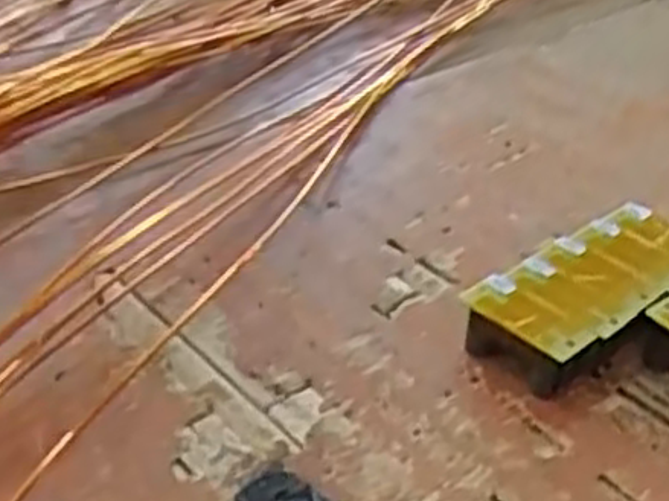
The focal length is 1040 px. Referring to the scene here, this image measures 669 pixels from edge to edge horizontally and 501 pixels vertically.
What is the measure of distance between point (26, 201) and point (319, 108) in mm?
246

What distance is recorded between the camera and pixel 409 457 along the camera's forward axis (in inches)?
20.78

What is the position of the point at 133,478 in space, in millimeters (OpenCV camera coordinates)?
(-97, 110, 508)

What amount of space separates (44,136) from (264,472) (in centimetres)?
35.6

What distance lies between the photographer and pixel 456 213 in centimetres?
71.9

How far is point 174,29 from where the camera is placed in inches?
36.72

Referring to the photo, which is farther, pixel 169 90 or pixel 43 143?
pixel 169 90

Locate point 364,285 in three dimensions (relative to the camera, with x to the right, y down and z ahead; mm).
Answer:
(19, 21, 639)

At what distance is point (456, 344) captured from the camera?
0.594 meters

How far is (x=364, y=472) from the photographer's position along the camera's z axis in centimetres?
51.6

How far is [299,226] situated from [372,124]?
0.170m

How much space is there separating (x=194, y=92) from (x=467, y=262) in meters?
0.304

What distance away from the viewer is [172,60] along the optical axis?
846 millimetres

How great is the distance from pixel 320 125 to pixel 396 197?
9.8cm

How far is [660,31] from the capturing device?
100.9cm

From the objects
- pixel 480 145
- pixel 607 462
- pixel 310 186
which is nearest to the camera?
pixel 607 462

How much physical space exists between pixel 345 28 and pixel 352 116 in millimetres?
171

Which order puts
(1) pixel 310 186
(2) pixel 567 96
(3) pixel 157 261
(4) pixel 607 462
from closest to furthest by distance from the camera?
(4) pixel 607 462
(3) pixel 157 261
(1) pixel 310 186
(2) pixel 567 96

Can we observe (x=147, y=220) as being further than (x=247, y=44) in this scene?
No

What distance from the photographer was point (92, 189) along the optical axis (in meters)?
0.703

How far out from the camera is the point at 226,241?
65.1 cm

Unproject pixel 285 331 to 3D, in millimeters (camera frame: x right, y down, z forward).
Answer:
(-28, 46, 603)

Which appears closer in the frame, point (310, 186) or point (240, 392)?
point (240, 392)
